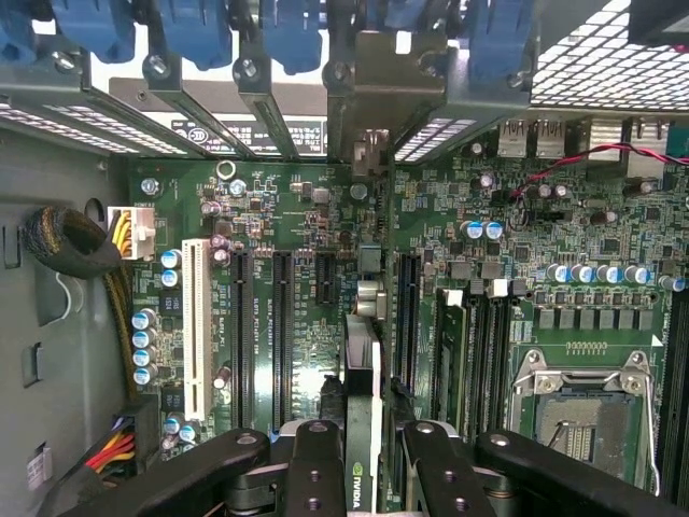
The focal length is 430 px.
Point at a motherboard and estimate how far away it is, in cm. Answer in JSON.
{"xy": [520, 315], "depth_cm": 21.5}
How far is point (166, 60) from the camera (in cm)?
9.3
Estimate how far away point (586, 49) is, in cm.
11.4
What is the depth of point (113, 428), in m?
0.19
